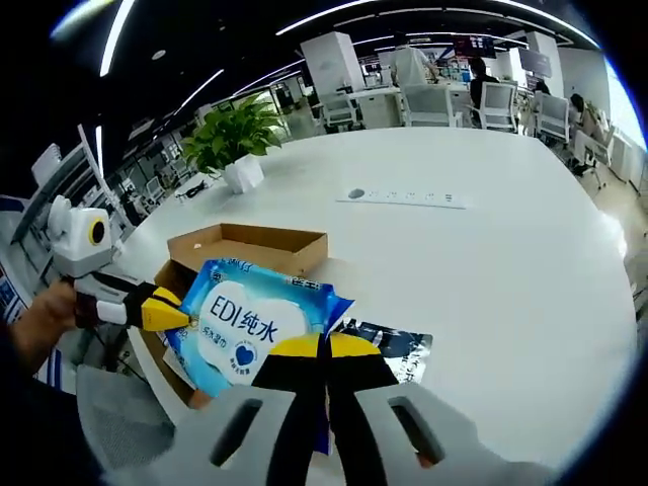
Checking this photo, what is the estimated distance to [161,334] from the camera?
0.954 ft

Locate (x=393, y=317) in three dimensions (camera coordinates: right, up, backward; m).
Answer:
(0.087, -0.099, -0.252)

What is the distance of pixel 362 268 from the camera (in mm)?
328

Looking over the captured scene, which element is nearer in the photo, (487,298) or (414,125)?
(487,298)

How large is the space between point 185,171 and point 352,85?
5038mm

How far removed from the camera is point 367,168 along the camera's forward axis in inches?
22.94

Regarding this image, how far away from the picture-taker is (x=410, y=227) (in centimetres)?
36.1

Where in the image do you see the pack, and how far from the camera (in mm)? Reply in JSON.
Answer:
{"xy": [247, 324], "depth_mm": 140}

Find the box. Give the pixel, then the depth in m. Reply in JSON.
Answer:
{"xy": [247, 248], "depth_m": 0.417}

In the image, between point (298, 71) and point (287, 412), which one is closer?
point (287, 412)

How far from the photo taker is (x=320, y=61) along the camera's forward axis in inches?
160.28

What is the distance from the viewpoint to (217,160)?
2.014 ft

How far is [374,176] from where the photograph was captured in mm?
537

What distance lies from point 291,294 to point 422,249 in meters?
0.250

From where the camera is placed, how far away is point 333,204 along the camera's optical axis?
493 mm

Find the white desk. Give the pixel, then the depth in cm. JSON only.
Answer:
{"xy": [486, 274], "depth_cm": 24.2}

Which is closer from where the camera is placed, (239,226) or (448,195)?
(448,195)

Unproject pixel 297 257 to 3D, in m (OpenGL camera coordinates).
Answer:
(-0.036, -0.022, -0.272)

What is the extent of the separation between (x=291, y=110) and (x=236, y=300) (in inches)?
258.51

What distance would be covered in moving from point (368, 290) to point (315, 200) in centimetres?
29.9
